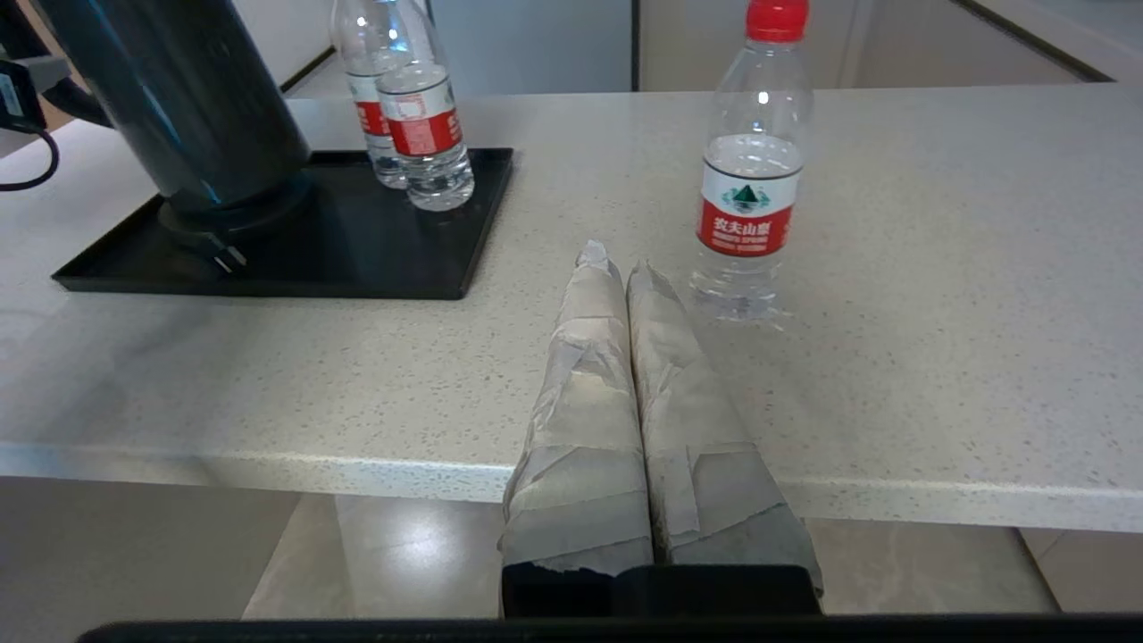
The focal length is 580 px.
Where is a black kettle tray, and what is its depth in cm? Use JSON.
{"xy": [367, 248], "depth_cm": 50.5}
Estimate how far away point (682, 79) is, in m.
1.79
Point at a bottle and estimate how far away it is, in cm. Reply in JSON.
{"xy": [763, 99], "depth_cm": 32.0}
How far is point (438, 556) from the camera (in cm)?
120.7
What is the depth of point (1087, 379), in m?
0.37
